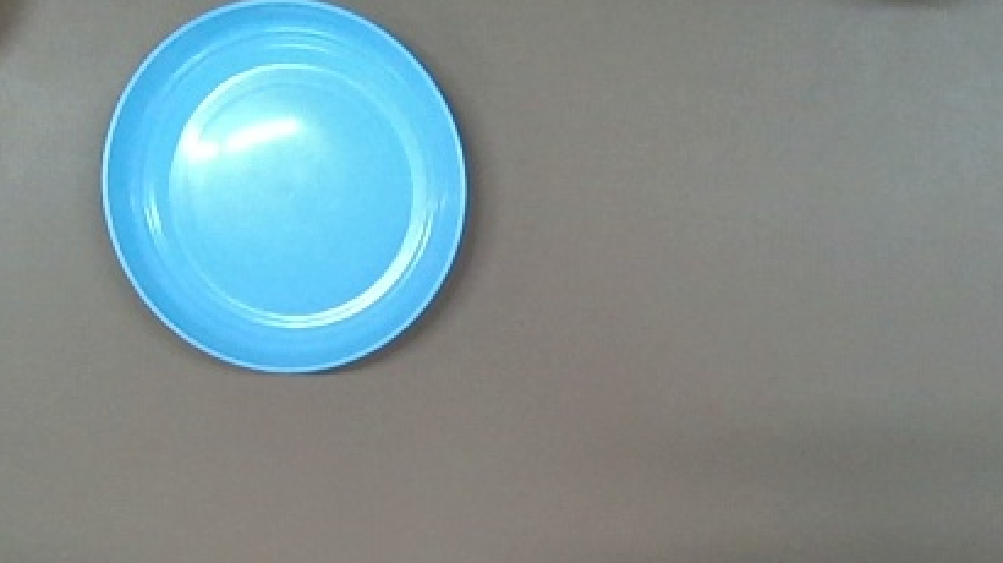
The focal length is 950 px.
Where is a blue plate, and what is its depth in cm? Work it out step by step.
Location: (287, 182)
Edge pixels: (101, 186), (468, 186)
Size in the image = 468 - 101 = 367 px
True size ~ 20.1 cm
Depth = focal length * true size / size in the image = 950 * 20.1 / 367 = 52.0 cm
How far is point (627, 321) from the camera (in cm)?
54.3
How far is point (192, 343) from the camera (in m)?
0.553
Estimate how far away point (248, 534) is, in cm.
57.5
